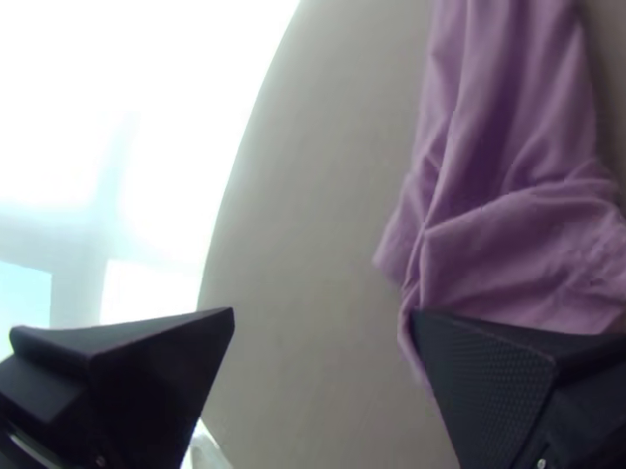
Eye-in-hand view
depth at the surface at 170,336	2.6 inches
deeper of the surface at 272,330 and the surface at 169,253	the surface at 169,253
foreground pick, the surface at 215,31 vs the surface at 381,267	the surface at 381,267
